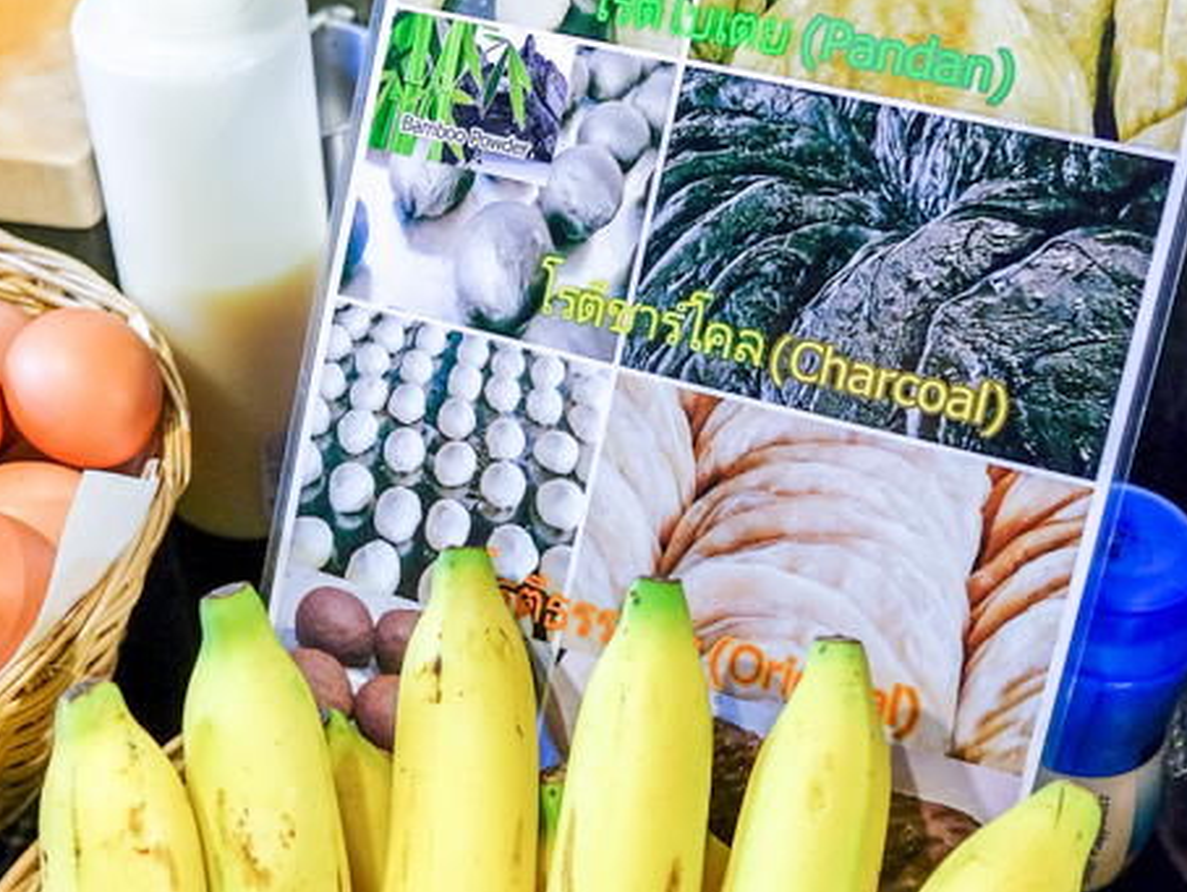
Comparing the blue bottle cap located at column 1133, row 639 with the plastic squeeze bottle located at column 213, row 181, the nearer to the camera is the blue bottle cap.
